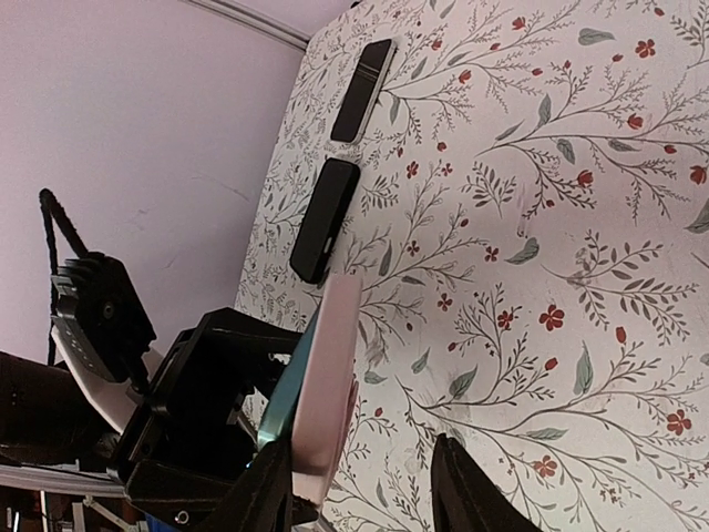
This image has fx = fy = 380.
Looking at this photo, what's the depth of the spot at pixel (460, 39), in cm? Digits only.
32.8
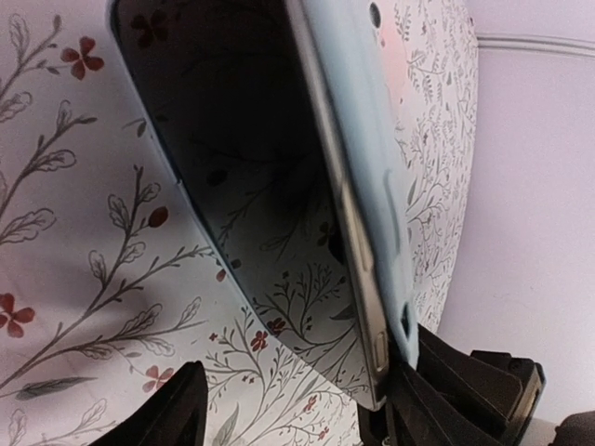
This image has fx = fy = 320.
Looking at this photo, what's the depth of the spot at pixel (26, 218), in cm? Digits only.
6.4
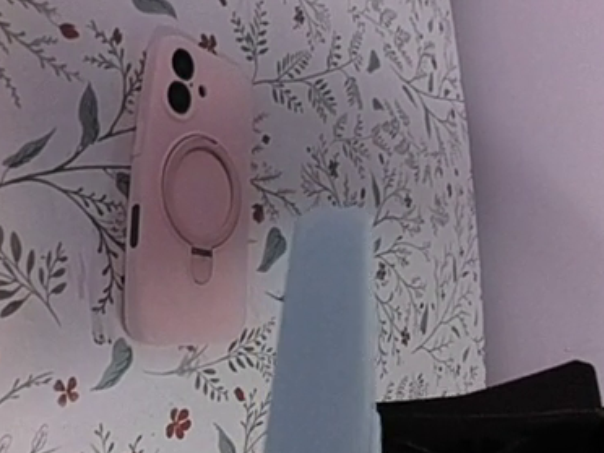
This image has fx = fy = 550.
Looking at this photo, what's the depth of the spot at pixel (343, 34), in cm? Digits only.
43.1
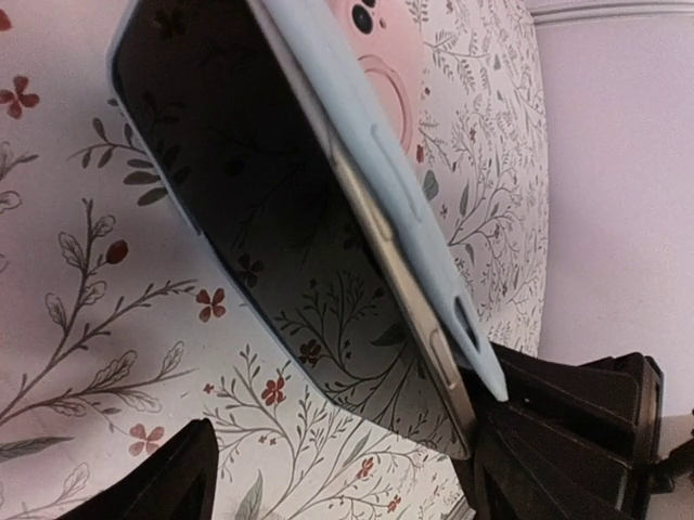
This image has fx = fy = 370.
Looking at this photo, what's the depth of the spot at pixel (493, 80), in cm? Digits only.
32.9
